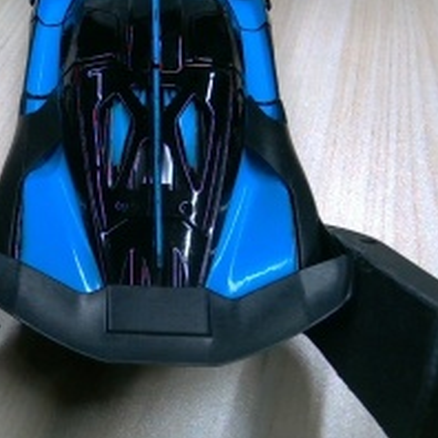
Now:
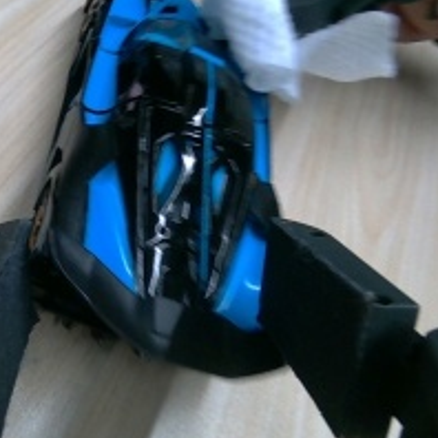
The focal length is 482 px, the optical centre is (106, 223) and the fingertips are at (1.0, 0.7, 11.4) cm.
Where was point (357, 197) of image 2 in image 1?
[432, 77]
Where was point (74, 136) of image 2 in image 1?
[15, 131]
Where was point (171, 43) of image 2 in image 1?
out of view
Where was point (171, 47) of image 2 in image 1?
out of view
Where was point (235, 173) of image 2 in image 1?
[208, 108]
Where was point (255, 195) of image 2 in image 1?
[246, 125]
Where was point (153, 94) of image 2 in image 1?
[89, 54]
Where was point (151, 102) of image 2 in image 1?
[87, 65]
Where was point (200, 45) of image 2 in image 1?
out of view
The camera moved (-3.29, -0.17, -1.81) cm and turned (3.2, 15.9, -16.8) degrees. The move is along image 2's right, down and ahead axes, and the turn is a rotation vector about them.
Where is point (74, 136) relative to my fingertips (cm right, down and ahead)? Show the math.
In image 1: (15, 131)
Lens distortion: small
Corrected for the turn = (15, 131) rotated by (-3.2, -15.9, 16.8) degrees = (-101, 107)
Disparity in x = -101 - 74 = -175 px
Pixels from centre = -101 - 106 = -207 px
Depth = (focal length * move right - pixels from centre * move ahead) / disparity = (482 * (-3.29) - (-207) * (-1.81)) / (-175) = (-1585.78 - 374.67) / (-175) = -1960.45 / (-175) = 11.2 cm
Right of the camera = (x - centre x) * depth / focal length = (74 - 106) * 11.2 / 482 = -0.7 cm
Down from the camera = (y - centre y) * depth / focal length = (136 - 223) * 11.2 / 482 = -2.0 cm
Offset = (right, down, depth) - fingertips = (-0.7, -2.0, 11.2) - (1.0, 0.7, 11.4) = (-1.7, -2.7, -0.2) cm
Between the fingers? no
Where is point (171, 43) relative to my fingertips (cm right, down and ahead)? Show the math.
In image 1: out of view, so can't triangulate
Estimated depth ~ 12.5 cm
Right of the camera = (x - centre x) * depth / focal length = (171 - 106) * 12.5 / 482 = 1.7 cm
Down from the camera = (y - centre y) * depth / focal length = (43 - 223) * 12.5 / 482 = -4.7 cm
Offset = (right, down, depth) - fingertips = (1.7, -4.7, 12.5) - (1.0, 0.7, 11.4) = (0.7, -5.4, 1.1) cm
Between the fingers? no
